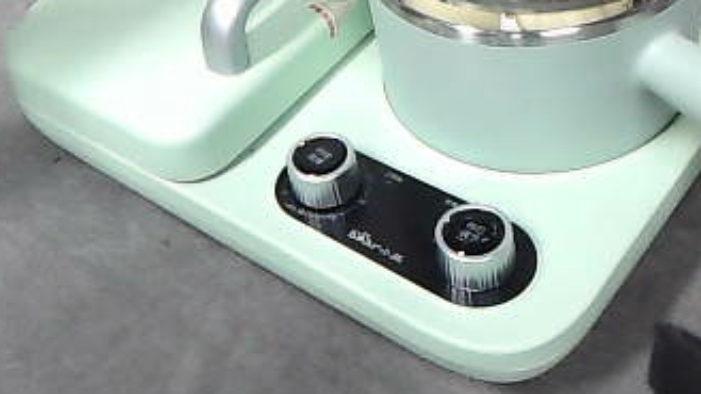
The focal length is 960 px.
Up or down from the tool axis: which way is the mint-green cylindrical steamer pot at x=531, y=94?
down
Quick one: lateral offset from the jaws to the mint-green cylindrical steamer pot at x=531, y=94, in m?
right by 0.101 m
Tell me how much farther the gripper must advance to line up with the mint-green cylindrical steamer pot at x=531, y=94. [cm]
roughly 28.7 cm
